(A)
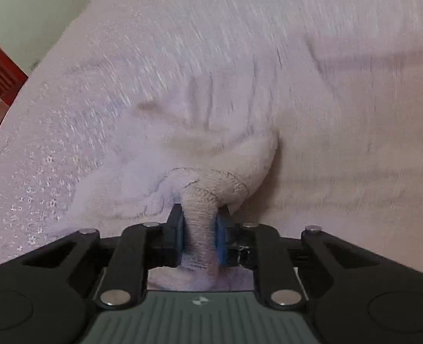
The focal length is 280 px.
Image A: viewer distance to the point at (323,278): 2.7 in.
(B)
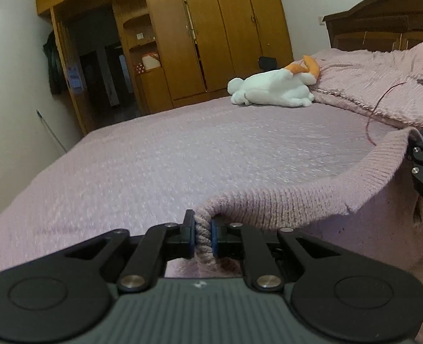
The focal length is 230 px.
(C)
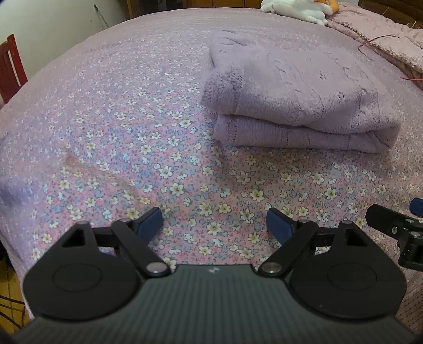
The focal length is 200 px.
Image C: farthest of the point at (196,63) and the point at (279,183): The point at (196,63).
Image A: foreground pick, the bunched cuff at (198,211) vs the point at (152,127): The bunched cuff at (198,211).
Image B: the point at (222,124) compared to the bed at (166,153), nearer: The bed at (166,153).
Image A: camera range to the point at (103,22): 21.1 in.
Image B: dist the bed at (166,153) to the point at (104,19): 134.5 in.
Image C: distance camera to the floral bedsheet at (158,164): 6.3 in.
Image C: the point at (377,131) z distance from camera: 5.8 in.
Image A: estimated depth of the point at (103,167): 11.3 in.
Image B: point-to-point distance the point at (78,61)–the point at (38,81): 34.6 in.
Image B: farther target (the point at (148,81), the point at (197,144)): The point at (148,81).
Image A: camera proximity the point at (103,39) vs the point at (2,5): The point at (103,39).
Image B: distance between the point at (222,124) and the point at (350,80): 24.6 in.
